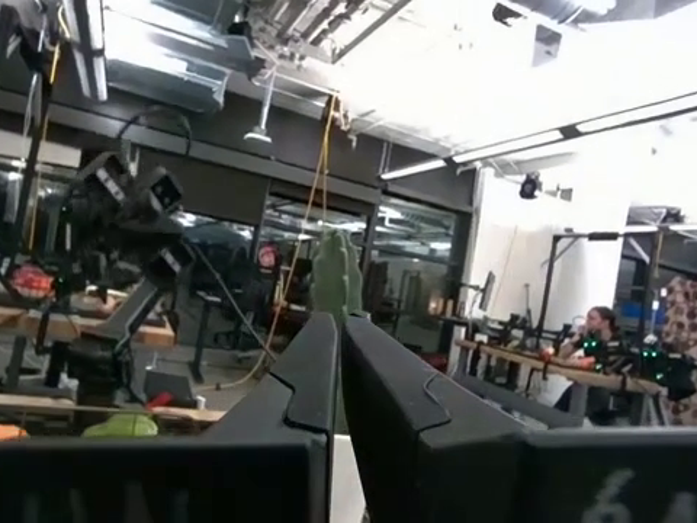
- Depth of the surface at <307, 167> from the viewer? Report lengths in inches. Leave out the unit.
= 198.2
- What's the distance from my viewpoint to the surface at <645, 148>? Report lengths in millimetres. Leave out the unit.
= 4715
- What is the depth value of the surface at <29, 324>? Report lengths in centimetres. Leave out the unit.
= 148.8
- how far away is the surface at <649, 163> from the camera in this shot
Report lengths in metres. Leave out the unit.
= 4.768
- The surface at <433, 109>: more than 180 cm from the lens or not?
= yes
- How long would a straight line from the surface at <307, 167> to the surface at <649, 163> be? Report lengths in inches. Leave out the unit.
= 130.9
